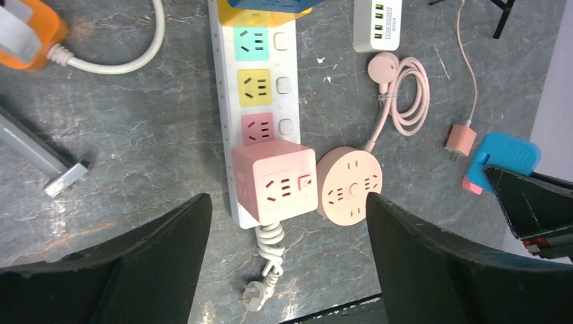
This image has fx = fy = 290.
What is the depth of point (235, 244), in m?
0.340
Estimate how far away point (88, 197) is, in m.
0.257
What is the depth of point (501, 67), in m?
0.538
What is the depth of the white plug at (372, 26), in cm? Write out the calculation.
Physical size ≈ 5.6 cm
Edges: (353, 26), (400, 26)
Size in pixels = 400 - 353 = 47 px
Distance from the camera = focal length · physical size / size in pixels = 290 · 5.6 / 47 = 34.6 cm
